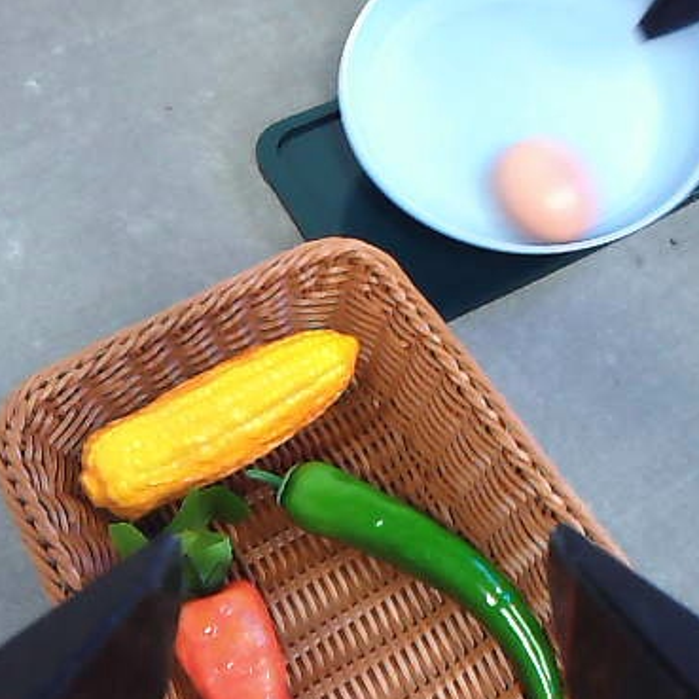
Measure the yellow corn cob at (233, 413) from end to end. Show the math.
Real size ≈ 13.7 cm
Edges: (86, 492), (357, 348)
Size in pixels = √((357 - 86)² + (492 - 348)²) = 307 px
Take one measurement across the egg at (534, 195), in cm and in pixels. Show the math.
Real size ≈ 5.4 cm
Edges: (503, 206), (589, 177)
Size in pixels = √((589 - 503)² + (206 - 177)²) = 91 px
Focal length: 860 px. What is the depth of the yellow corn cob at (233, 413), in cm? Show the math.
Distance from the camera = focal length · real size / size in pixels = 860 · 13.7 / 307 = 38.4 cm
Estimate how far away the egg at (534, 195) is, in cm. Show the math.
Distance from the camera = focal length · real size / size in pixels = 860 · 5.4 / 91 = 51.0 cm
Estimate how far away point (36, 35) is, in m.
0.577
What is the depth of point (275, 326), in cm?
42.4
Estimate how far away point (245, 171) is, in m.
0.521
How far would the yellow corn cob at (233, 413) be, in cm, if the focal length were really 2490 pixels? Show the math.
Distance from the camera = focal length · real size / size in pixels = 2490 · 13.7 / 307 = 111.1 cm
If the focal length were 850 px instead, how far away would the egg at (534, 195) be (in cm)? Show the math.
Distance from the camera = focal length · real size / size in pixels = 850 · 5.4 / 91 = 50.4 cm
